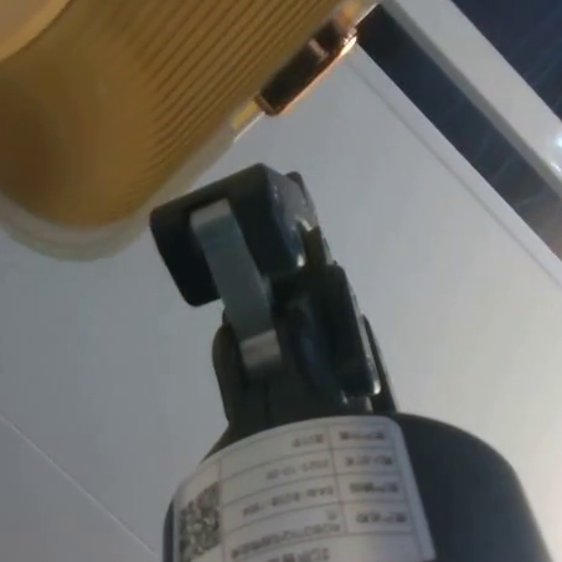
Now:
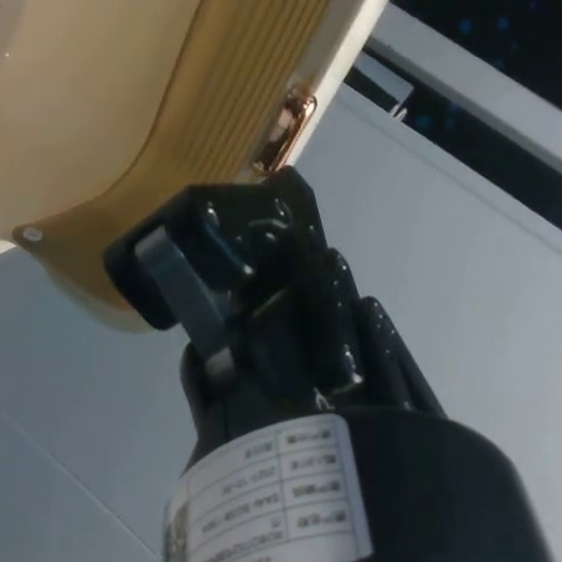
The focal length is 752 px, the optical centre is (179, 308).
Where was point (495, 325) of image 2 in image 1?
[333, 188]
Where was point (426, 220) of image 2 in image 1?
hidden
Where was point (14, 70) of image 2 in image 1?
out of view
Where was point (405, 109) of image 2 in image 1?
out of view
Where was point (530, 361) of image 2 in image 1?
[357, 225]
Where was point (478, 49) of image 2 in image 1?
out of view
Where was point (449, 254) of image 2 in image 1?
[302, 111]
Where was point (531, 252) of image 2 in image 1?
[376, 118]
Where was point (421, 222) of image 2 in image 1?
hidden
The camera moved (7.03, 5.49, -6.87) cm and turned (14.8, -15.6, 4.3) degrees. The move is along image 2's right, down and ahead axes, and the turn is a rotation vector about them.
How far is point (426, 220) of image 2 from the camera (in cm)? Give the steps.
Match in image 1: hidden, so can't triangulate
Depth ≈ 122.2 cm
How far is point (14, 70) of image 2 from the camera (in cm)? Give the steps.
Match in image 1: out of view, so can't triangulate
Depth ≈ 56.6 cm
